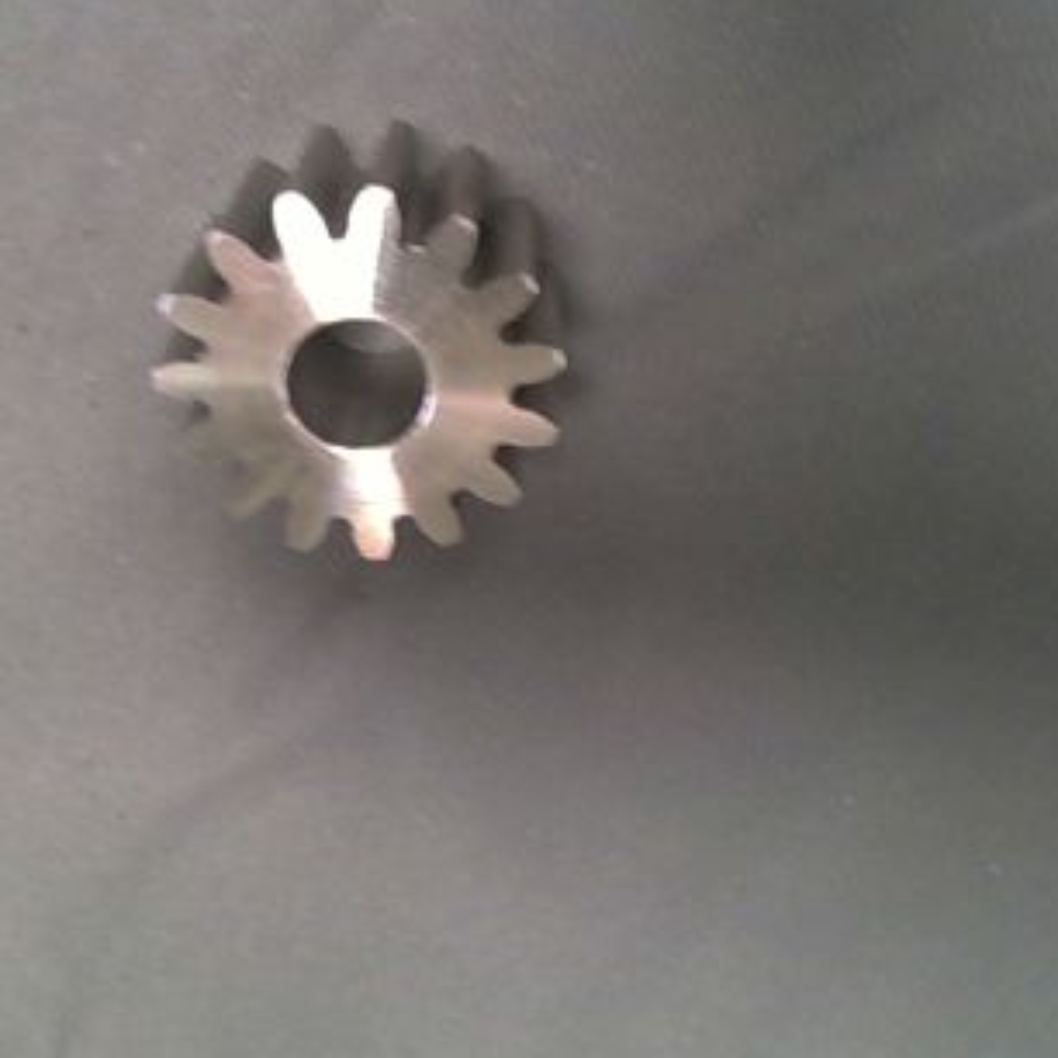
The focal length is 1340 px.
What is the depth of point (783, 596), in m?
0.174
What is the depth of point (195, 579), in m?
0.178
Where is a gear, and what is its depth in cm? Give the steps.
Location: (364, 312)
Edge pixels: (217, 447), (534, 243)
Span in pixels = sqrt((534 - 217)^2 + (447 - 243)^2) = 377 px
Actual span ≈ 3.9 cm
Distance from the camera = focal length * actual span / span in pixels = 1340 * 3.9 / 377 = 13.9 cm
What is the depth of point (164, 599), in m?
0.180
